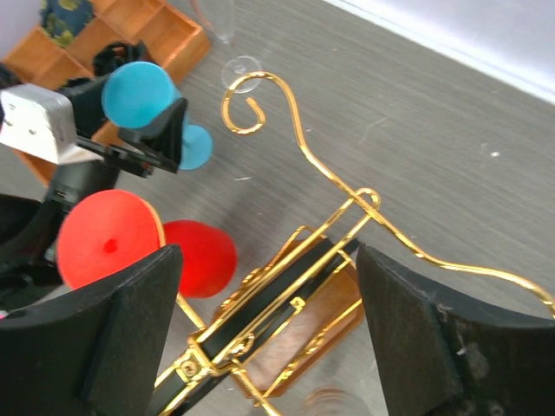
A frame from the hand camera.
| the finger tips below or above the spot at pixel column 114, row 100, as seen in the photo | Below. |
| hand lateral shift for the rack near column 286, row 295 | Right: 1.0 centimeters. |
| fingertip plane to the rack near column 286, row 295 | 0.8 centimeters. |
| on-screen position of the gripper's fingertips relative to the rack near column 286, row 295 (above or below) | Above. |
